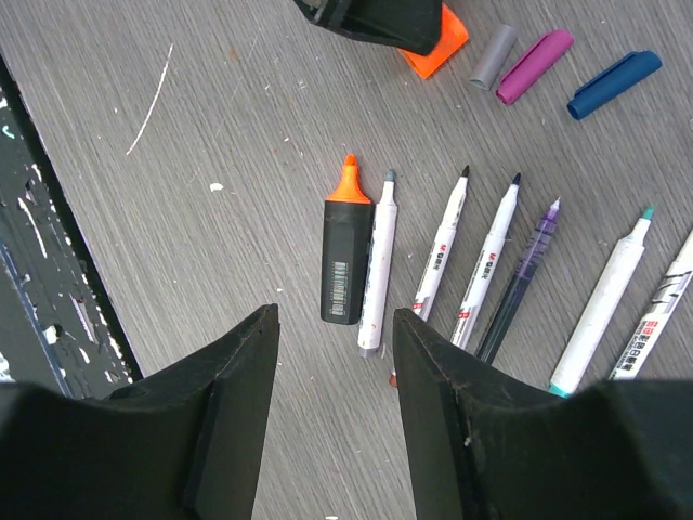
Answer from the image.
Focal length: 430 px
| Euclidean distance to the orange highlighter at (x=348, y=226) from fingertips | 0.103 meters |
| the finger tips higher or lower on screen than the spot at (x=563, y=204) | lower |
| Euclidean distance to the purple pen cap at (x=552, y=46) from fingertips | 0.180 meters |
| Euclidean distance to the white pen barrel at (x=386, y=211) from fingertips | 0.111 meters |
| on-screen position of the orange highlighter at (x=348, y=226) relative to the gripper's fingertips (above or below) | above |
